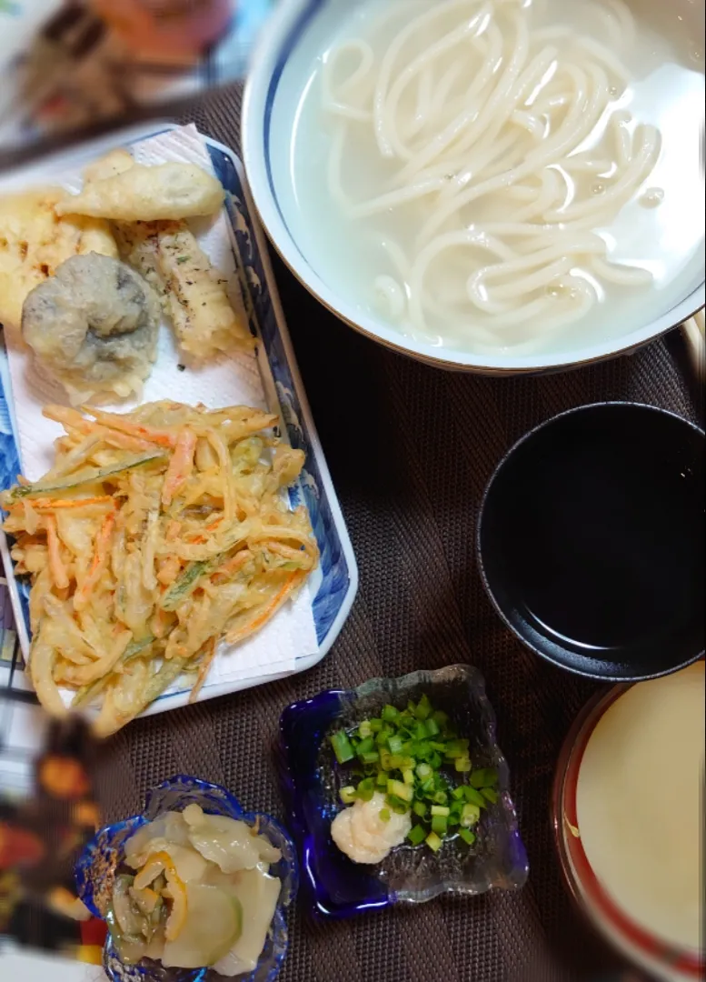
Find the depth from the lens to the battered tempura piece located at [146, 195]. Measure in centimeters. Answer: 49.1 cm.
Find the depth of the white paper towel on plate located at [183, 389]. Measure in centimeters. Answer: 51.7 cm.
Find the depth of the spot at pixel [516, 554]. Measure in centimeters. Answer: 46.1 cm.
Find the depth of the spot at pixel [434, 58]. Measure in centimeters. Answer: 45.7 cm.
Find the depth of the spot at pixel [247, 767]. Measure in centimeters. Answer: 52.3 cm.
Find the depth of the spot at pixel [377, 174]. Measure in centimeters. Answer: 45.7 cm.
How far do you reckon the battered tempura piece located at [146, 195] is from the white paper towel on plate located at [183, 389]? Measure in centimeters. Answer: 7.7 cm.
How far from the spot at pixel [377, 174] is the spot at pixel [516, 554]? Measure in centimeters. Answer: 14.3 cm.
